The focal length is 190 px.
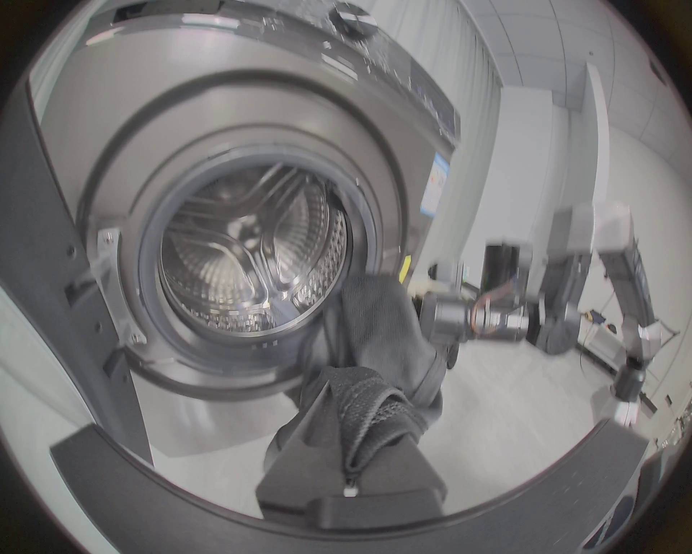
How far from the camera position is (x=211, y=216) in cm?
36.6

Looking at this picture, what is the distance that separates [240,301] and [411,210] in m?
0.500

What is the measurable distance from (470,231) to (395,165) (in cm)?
237.1

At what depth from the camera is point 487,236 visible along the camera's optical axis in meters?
1.897

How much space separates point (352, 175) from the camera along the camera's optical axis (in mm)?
216

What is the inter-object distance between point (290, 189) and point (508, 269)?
0.484 meters

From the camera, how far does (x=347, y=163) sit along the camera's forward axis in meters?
0.208

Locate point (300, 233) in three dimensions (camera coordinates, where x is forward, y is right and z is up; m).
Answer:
(0.541, -0.134, 0.129)

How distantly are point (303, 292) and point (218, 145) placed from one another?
0.496m

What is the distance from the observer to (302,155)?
0.551 feet

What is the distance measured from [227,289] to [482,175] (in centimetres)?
257.1

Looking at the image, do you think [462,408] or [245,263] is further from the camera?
[462,408]

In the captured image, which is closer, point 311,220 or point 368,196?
point 368,196

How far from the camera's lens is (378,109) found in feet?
0.588

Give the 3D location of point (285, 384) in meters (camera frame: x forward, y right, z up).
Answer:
(0.307, -0.112, -0.199)

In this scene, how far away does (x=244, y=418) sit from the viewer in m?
0.284

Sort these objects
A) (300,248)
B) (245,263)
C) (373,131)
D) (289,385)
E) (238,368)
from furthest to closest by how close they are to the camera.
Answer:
(300,248) > (245,263) > (289,385) > (238,368) > (373,131)

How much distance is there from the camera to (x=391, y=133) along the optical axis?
8.17 inches

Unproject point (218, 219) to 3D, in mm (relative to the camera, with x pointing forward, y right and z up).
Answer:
(377, -299, 135)

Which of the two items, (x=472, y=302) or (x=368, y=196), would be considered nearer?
(x=472, y=302)

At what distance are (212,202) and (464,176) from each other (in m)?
1.970

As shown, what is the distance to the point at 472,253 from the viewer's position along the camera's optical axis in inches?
80.49

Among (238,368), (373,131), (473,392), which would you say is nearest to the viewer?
(373,131)
